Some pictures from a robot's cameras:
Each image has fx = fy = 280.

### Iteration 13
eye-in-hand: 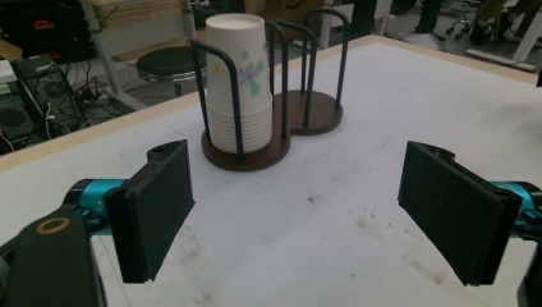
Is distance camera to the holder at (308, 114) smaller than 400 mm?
Yes
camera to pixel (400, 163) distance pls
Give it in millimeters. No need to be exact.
312 mm
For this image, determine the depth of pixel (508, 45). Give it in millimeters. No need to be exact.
2508 mm

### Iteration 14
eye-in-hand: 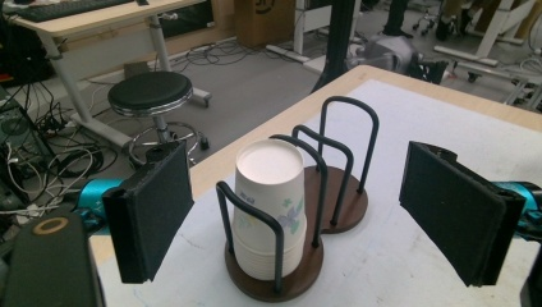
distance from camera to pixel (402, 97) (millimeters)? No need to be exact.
574 mm

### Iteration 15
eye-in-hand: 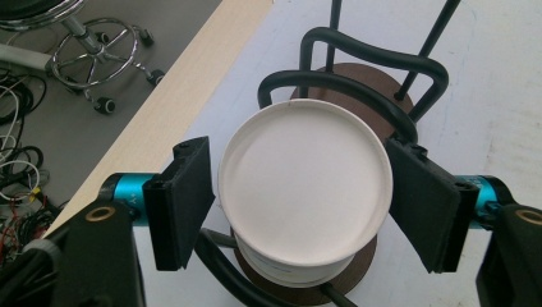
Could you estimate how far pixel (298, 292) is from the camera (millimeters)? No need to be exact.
188 mm
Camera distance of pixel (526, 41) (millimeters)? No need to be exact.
263 mm

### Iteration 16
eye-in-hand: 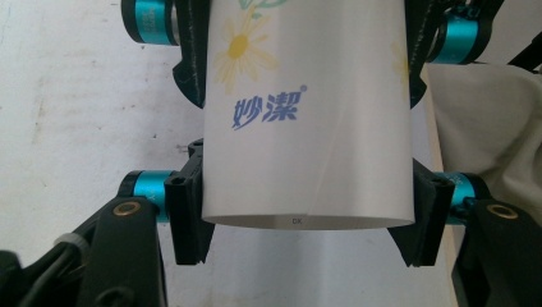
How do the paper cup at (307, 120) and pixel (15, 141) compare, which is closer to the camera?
The paper cup at (307, 120)
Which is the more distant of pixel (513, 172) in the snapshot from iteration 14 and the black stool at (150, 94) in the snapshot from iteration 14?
The black stool at (150, 94) in the snapshot from iteration 14

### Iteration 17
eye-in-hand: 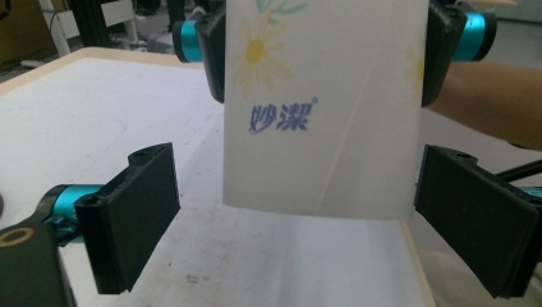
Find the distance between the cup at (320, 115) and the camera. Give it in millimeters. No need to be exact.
79 mm
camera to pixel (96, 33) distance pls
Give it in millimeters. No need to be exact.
1134 mm
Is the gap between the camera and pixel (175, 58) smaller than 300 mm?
No
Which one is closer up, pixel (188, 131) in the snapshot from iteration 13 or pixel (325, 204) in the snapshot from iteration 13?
Pixel (325, 204) in the snapshot from iteration 13
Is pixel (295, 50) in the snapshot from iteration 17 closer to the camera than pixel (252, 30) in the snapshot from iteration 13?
Yes
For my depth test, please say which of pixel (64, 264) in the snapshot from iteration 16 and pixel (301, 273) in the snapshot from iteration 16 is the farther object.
Pixel (301, 273) in the snapshot from iteration 16
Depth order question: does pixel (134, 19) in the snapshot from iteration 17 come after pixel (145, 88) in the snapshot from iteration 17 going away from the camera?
Yes
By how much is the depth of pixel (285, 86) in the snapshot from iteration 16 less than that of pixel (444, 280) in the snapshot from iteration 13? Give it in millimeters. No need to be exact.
156 mm
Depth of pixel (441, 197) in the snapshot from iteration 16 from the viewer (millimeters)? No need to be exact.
67 mm
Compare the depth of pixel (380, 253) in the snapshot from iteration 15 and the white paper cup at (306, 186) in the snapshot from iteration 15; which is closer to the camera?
The white paper cup at (306, 186) in the snapshot from iteration 15
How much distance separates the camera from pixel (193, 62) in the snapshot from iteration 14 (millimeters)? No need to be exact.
2290 mm
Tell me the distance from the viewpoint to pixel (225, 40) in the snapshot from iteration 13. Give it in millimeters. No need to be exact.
237 mm
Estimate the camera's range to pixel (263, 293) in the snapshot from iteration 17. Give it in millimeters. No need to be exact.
188 mm
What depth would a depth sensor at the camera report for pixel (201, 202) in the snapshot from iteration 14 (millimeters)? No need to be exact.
362 mm
